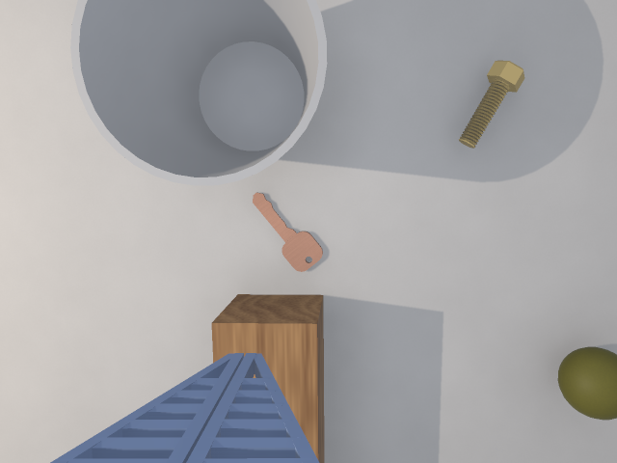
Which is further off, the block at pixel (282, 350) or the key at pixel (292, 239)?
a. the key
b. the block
a
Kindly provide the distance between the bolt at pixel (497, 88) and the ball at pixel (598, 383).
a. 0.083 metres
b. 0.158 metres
b
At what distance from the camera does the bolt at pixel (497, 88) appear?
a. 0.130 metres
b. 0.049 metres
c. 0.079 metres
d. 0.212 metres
d
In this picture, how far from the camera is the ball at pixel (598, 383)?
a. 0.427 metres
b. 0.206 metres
b
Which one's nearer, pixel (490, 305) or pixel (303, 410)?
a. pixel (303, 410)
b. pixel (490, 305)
a
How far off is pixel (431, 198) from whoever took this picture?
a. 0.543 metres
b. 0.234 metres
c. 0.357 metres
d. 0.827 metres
b
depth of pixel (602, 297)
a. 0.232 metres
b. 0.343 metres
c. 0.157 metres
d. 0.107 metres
a
